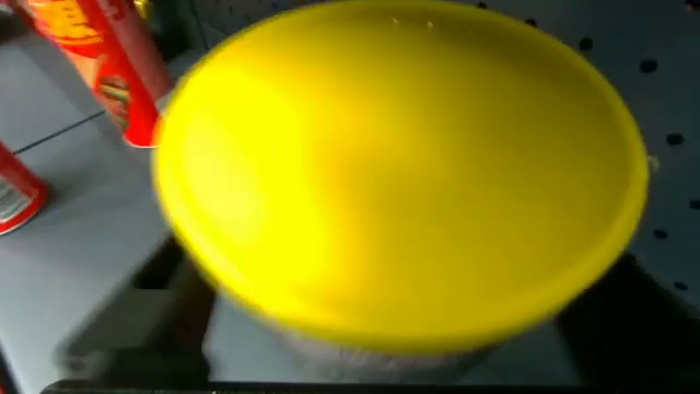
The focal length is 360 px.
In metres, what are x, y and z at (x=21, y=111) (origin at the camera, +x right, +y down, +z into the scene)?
(-0.353, -0.093, 0.382)

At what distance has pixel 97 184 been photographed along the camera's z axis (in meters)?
0.309

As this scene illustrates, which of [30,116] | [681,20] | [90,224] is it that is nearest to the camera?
[681,20]

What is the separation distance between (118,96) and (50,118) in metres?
0.152

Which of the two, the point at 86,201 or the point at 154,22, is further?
the point at 154,22

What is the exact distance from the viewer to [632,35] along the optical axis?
0.464ft

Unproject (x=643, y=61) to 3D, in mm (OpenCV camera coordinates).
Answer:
(119, -55, 145)

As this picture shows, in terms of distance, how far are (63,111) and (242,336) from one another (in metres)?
0.337

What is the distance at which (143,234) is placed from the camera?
0.277 m

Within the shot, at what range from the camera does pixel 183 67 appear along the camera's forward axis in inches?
16.26

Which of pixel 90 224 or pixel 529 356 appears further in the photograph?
pixel 90 224

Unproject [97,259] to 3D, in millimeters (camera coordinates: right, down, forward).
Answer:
(-186, 46, 262)

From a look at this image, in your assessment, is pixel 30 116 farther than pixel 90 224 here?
Yes

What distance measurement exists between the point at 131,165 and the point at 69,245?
8.6 cm

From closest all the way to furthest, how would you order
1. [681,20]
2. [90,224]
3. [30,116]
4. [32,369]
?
1. [681,20]
2. [32,369]
3. [90,224]
4. [30,116]

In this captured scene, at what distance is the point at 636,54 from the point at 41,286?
0.367m

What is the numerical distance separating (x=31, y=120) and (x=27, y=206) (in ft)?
0.472

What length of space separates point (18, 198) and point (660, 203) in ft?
1.382

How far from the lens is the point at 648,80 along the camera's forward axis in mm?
146

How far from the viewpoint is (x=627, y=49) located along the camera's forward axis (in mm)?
145

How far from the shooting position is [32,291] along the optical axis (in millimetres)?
246

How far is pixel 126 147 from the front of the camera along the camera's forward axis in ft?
1.115

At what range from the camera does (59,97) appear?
1.302ft
